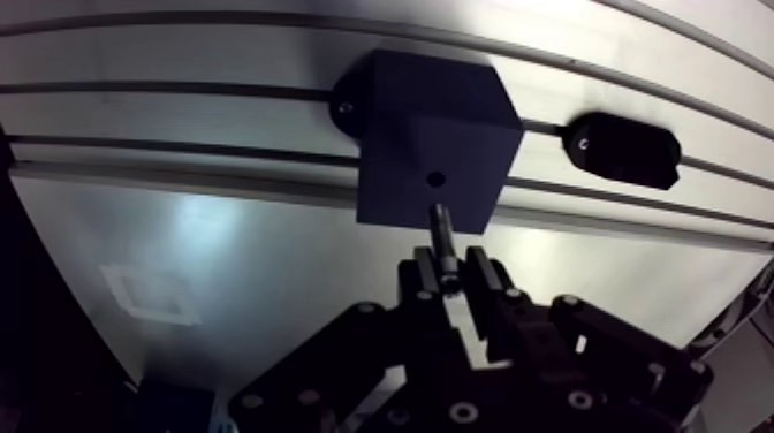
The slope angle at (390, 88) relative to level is 85 degrees.
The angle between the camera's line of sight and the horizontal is 48 degrees.
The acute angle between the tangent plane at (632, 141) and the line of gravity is 25 degrees.
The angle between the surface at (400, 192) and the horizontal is 2 degrees.
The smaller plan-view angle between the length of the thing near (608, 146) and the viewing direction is 85 degrees.
